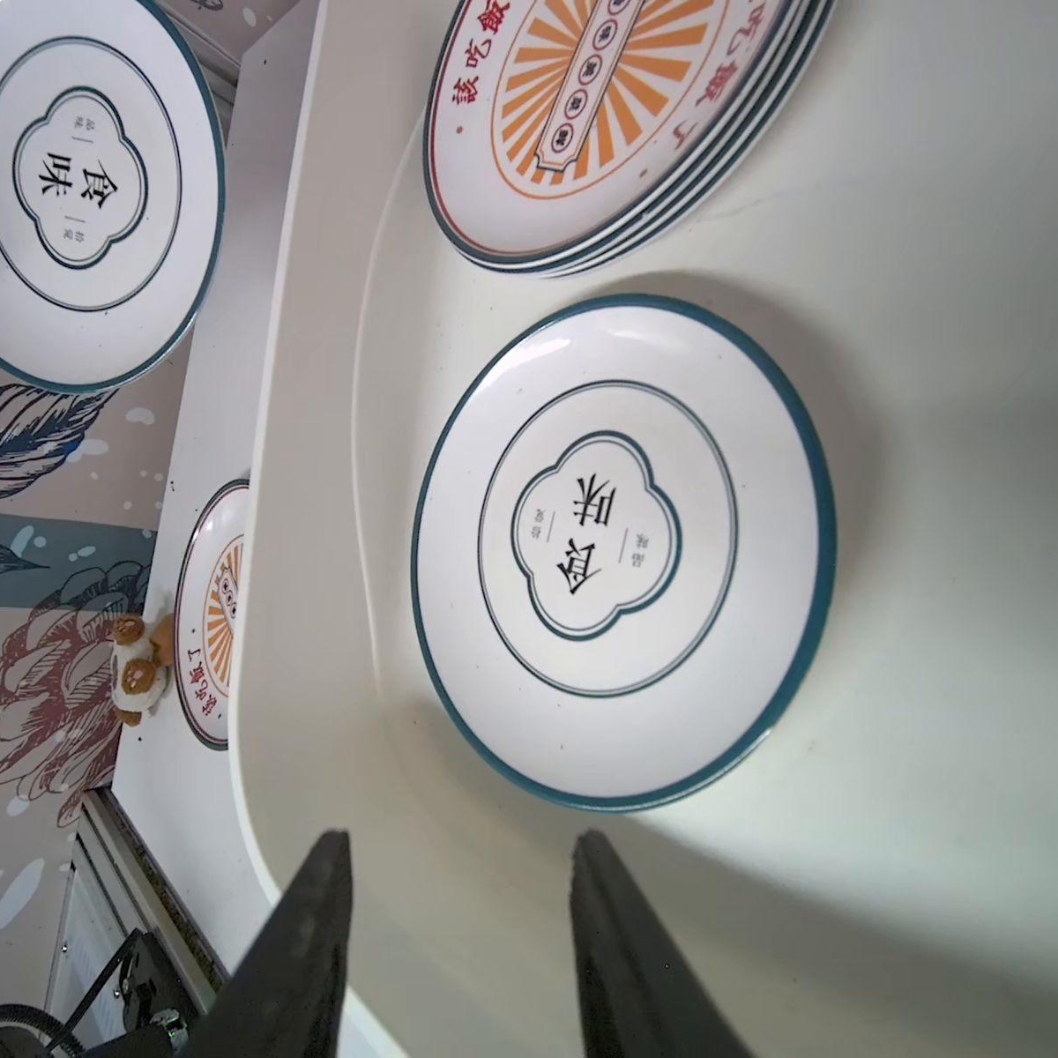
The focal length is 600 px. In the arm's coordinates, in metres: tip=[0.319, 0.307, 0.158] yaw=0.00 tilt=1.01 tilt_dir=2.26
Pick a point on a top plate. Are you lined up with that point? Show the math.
Top plate: at (577, 97)
Where the gripper would land if lowered straight down: (760, 768)
Offset right in the image ≈ -0.031 m
Offset up in the image ≈ 0.246 m
Image right, in the arm's axes = (cos(yaw), sin(yaw)) = (cos(0.00), sin(0.00)) = (1.000, 0.000)
Image up, in the arm's axes = (-sin(yaw), cos(yaw)) = (0.000, 1.000)
Move = offset right × image right + offset up × image up = -0.031 × (1.000, 0.000) + 0.246 × (0.000, 1.000) = (-0.031, 0.246) m
Goal = tip + move = (0.319, 0.307) + (-0.031, 0.246) = (0.288, 0.553) m
Length of the move = √((-0.031)² + 0.246²) = 0.248 m
Lined up (within 0.02 m)? 0.248 ≥ 0.02, so no
